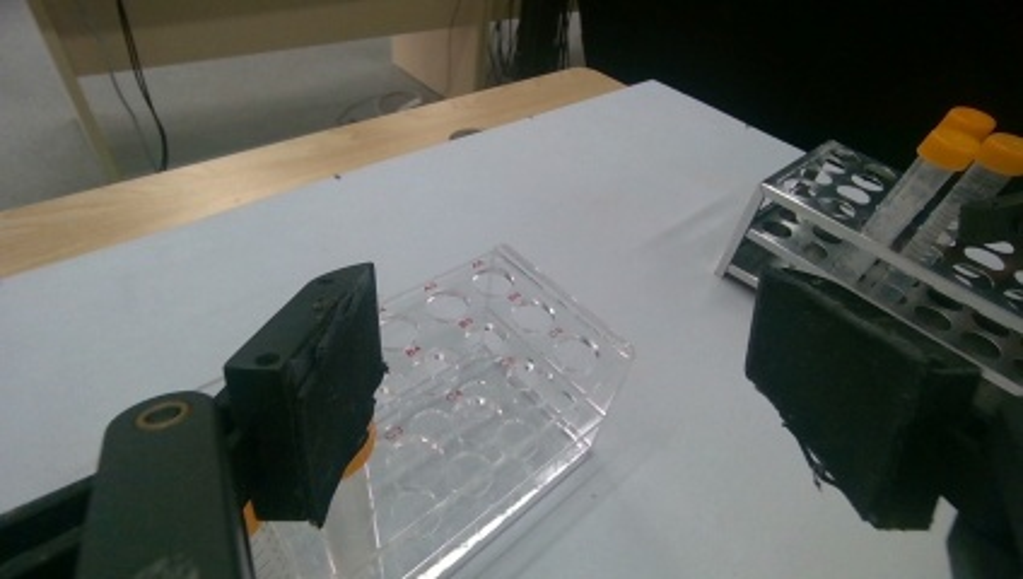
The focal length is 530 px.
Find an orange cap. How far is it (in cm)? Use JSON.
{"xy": [946, 150], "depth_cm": 23.6}
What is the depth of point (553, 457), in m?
0.225
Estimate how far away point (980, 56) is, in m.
0.789
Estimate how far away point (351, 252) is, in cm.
32.9
